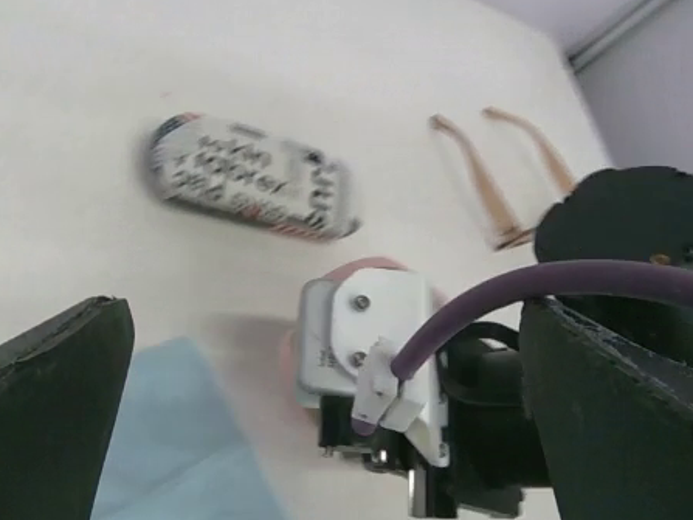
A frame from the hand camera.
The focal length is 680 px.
Does the spot at pixel [84, 52] sit beyond the 10 inches mark from the camera? (yes/no) Answer: Yes.
Is the spot at pixel [62, 410] more distant from the camera than 10 inches? (yes/no) Answer: No.
From where the camera stands, is the spot at pixel [496, 426] or the spot at pixel [441, 69] closer? Answer: The spot at pixel [496, 426].
From the camera, how far is the spot at pixel [306, 354] in inches? Don't use digits. Answer: Nine inches.
